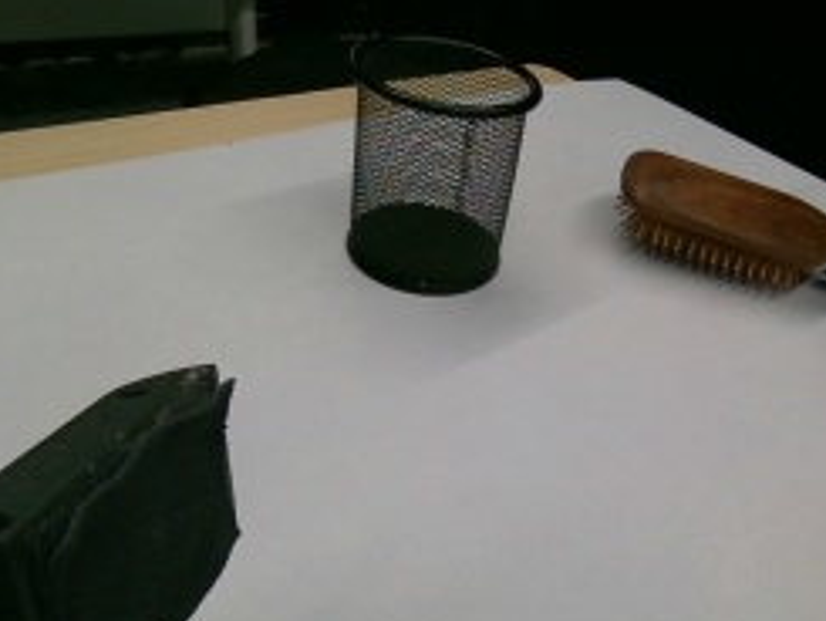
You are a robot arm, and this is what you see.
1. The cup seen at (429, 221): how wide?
7 centimeters
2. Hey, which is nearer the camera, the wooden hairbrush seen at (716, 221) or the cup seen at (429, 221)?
The cup
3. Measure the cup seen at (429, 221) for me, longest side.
13 centimeters
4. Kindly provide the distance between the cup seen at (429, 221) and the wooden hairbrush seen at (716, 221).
17 centimeters
